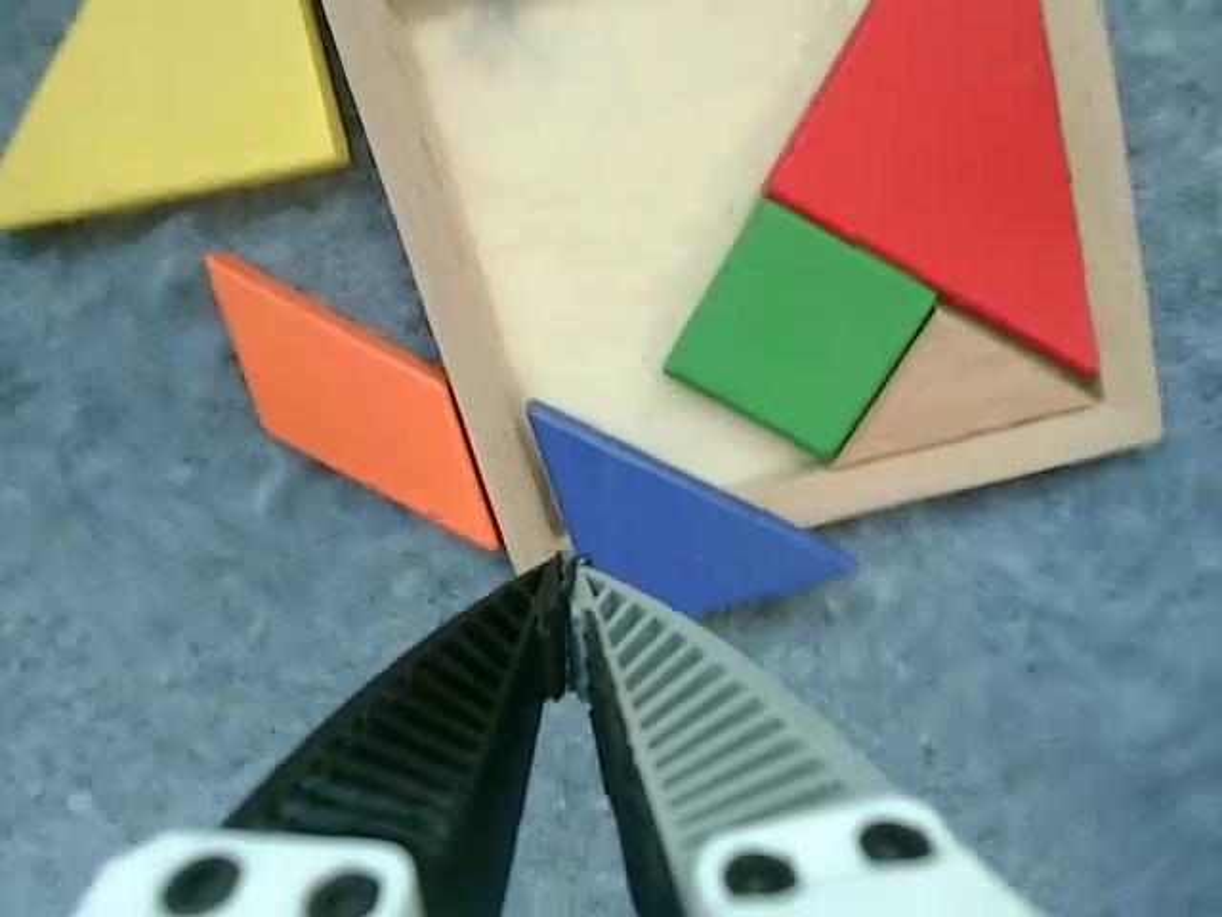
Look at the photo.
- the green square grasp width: 4 cm
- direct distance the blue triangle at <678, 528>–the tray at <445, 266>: 6 cm
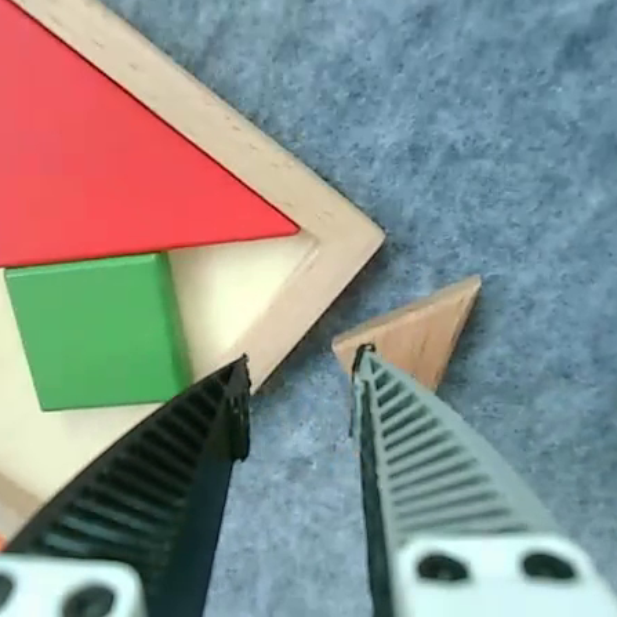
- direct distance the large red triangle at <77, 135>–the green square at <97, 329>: 4 cm
